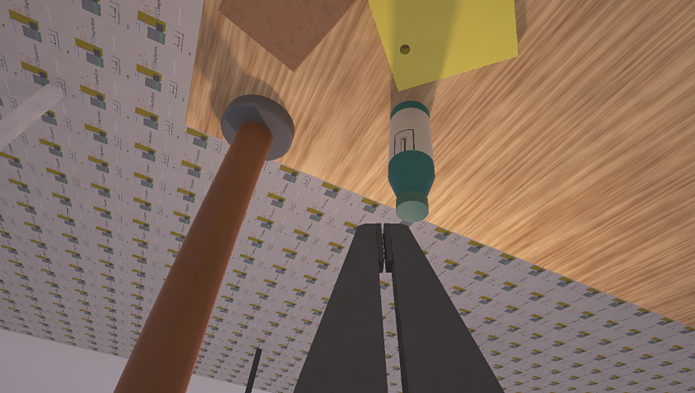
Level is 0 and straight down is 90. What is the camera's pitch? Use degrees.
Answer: About 43 deg
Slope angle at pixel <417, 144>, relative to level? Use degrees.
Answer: About 90 deg
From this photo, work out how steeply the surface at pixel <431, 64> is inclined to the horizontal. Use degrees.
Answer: About 0 deg
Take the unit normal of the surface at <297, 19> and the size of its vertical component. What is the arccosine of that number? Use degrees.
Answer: About 0 deg
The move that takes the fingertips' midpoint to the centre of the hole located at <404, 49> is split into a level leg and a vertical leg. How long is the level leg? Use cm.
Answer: About 7.2 cm
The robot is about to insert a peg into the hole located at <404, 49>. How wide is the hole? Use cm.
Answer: About 1.0 cm
